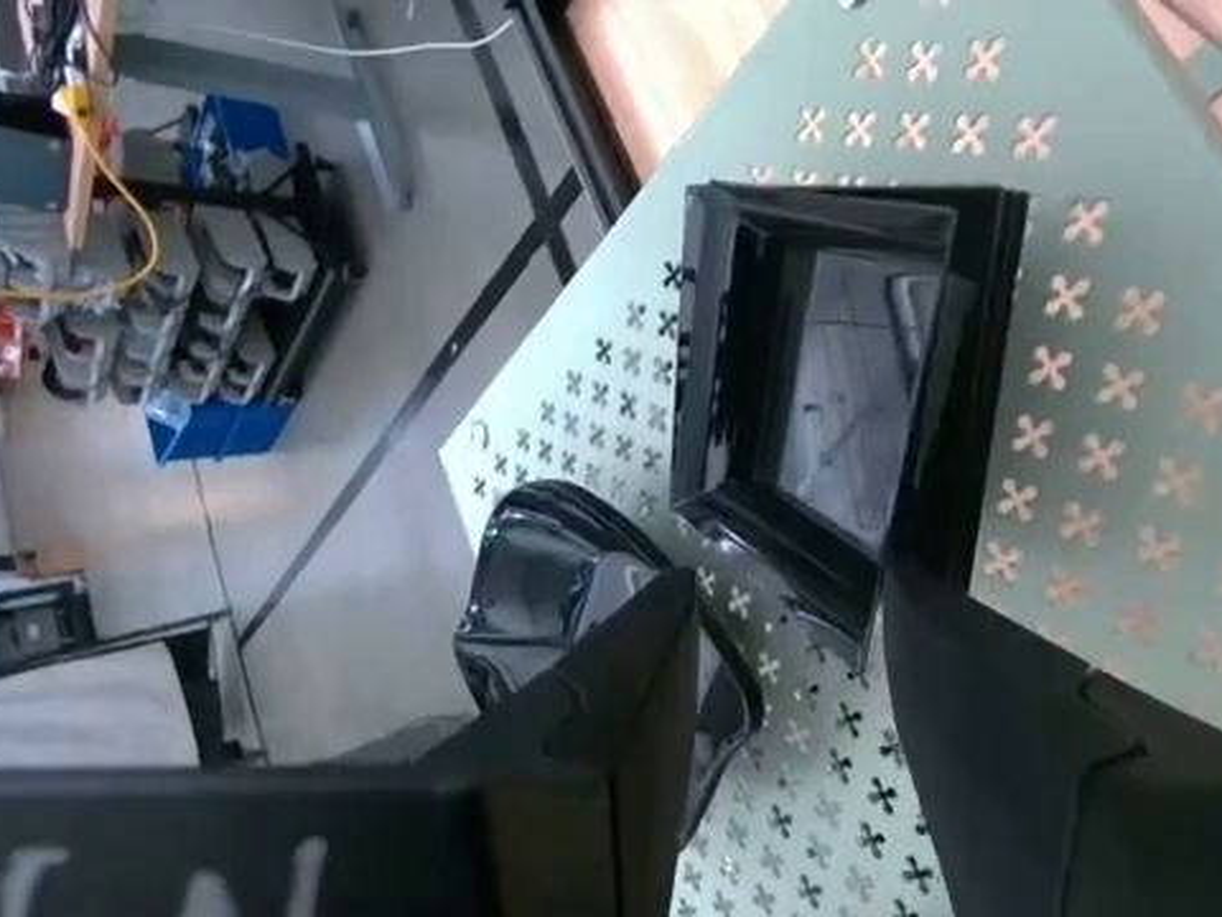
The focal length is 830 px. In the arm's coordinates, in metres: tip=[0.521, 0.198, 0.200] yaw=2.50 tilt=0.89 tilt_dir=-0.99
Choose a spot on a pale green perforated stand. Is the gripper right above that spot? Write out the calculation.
Pale green perforated stand: pixel (1123, 510)
Going straight down, the gripper lands at: (997, 563)
Error right in the image ≈ 0.022 m
Error up in the image ≈ 0.011 m
Image right, in the arm's axes = (cos(yaw), sin(yaw)) = (cos(2.50), sin(2.50)) = (-0.801, 0.598)
Image up, in the arm's axes = (-sin(yaw), cos(yaw)) = (-0.598, -0.801)
Move = error right · image right + error up · image up = 0.022 · (-0.801, 0.598) + 0.011 · (-0.598, -0.801) = (-0.024, 0.004) m
Goal = tip + move = (0.521, 0.198) + (-0.024, 0.004) = (0.497, 0.202) m
Distance to move = √((-0.024)² + 0.004²) = 0.024 m
Lined up (within 0.02 m)? 0.024 ≥ 0.02, so no
